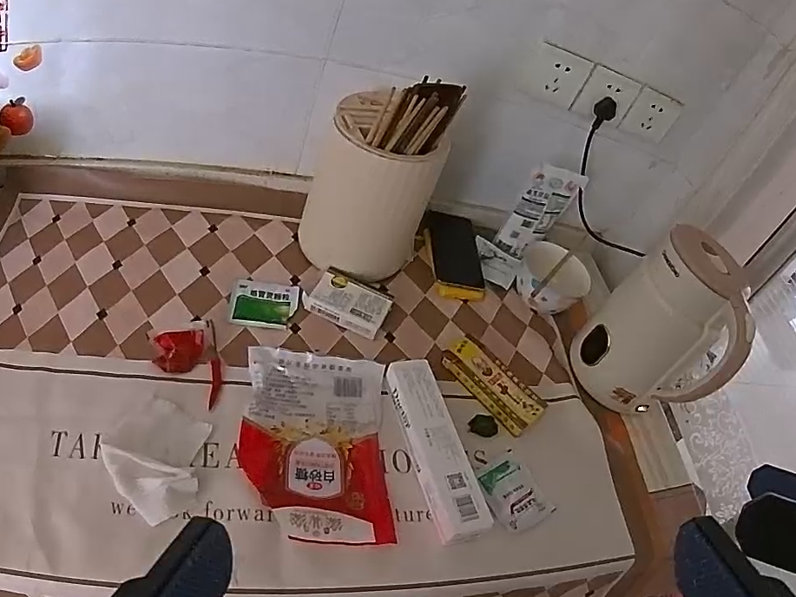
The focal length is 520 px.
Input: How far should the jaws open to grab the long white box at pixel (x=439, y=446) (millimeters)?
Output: 58
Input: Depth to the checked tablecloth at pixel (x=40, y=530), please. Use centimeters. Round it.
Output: 37
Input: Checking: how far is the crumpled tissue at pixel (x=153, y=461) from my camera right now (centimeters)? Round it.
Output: 46
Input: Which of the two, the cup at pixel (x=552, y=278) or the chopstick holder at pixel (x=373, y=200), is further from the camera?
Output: cup
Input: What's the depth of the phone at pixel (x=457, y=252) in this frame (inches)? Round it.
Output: 31
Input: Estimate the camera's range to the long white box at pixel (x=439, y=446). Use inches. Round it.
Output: 22
